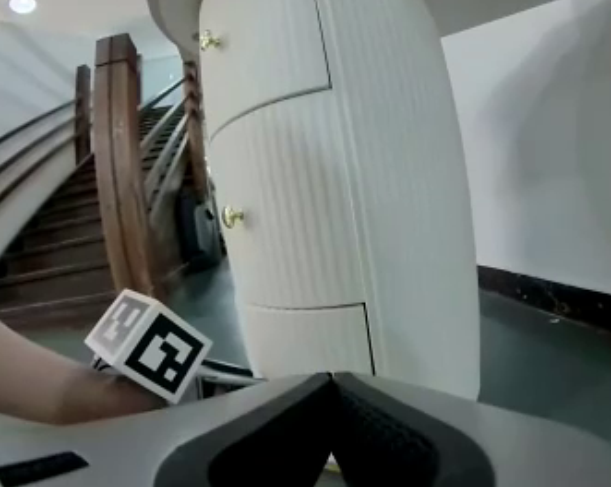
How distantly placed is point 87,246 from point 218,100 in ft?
5.965

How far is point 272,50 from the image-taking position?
257 millimetres

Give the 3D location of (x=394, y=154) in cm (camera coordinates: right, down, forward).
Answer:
(8.7, -8.9, 25.8)

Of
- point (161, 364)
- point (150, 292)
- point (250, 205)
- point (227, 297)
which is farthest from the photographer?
point (227, 297)

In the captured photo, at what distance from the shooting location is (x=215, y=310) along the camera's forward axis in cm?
136.3

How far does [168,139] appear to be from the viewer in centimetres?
241.3

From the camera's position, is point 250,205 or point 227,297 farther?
point 227,297

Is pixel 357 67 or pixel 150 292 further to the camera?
pixel 150 292

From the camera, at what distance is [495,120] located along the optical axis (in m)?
0.649

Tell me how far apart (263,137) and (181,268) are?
7.255 ft

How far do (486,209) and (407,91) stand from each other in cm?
68.7

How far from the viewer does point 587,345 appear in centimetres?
40.2

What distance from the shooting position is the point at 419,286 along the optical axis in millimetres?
277

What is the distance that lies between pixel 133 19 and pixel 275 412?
4975mm

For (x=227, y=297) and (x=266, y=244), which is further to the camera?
(x=227, y=297)

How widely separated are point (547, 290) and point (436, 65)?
2.205 feet

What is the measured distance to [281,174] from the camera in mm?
278

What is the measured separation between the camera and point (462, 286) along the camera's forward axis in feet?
0.974

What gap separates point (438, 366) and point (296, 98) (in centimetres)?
33.8

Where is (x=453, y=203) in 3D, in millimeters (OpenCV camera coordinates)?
(166, -45, 285)

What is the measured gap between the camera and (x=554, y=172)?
0.507m

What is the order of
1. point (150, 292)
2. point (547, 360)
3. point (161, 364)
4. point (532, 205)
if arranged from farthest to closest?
point (150, 292)
point (532, 205)
point (547, 360)
point (161, 364)

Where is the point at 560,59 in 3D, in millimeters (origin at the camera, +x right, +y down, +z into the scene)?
(575, -426, 406)
